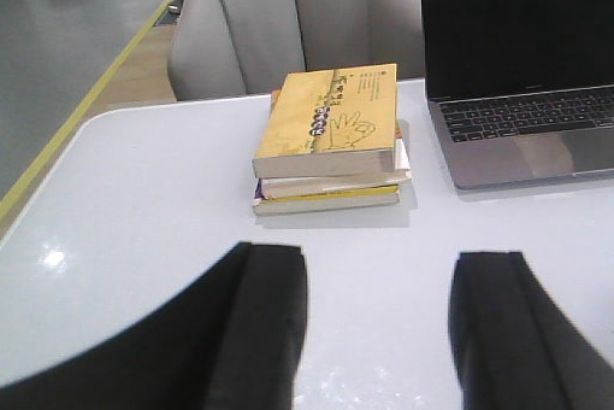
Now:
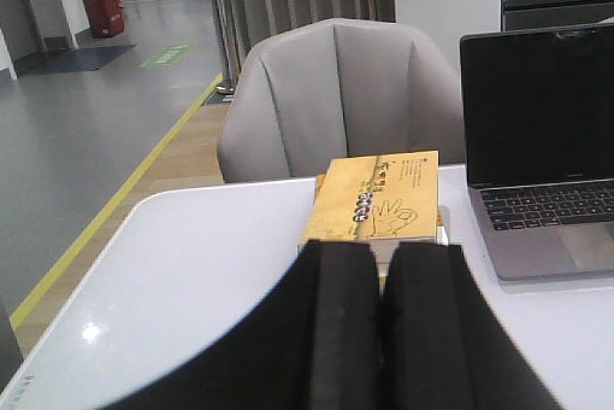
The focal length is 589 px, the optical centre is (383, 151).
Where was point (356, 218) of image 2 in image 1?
[313, 132]
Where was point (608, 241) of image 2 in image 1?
[564, 149]
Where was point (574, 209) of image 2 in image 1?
[532, 119]
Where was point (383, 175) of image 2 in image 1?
[340, 89]
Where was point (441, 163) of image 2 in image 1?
[400, 77]
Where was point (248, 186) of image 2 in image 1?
[201, 103]
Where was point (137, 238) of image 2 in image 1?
[86, 157]
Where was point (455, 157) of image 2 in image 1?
[415, 71]
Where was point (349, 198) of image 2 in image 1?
[306, 112]
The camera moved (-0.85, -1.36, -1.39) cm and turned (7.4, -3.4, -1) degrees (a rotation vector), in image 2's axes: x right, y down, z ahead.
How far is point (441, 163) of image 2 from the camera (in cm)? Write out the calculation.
Same point in image 1: (400, 77)
Lens distortion: small
Corrected for the turn = (400, 77) rotated by (-7.4, 3.4, 1) degrees = (435, 154)
Disparity in y = 154 - 163 = -9 px, too small to triangulate
Depth ≈ 108.9 cm
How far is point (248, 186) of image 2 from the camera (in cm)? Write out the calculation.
Same point in image 1: (201, 103)
Lens distortion: small
Corrected for the turn = (201, 103) rotated by (-7.4, 3.4, 1) degrees = (239, 177)
Disparity in x = 239 - 248 = -9 px, too small to triangulate
Depth ≈ 88.3 cm
